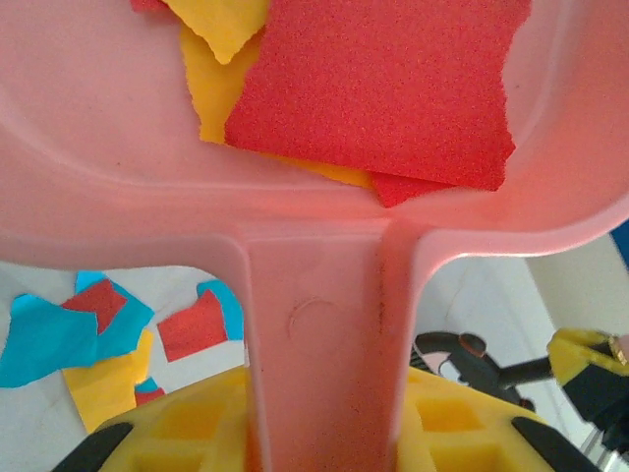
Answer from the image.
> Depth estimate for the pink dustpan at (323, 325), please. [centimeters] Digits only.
6.2
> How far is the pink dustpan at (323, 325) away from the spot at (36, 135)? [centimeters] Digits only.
6.7
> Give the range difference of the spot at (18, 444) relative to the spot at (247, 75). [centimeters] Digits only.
20.2
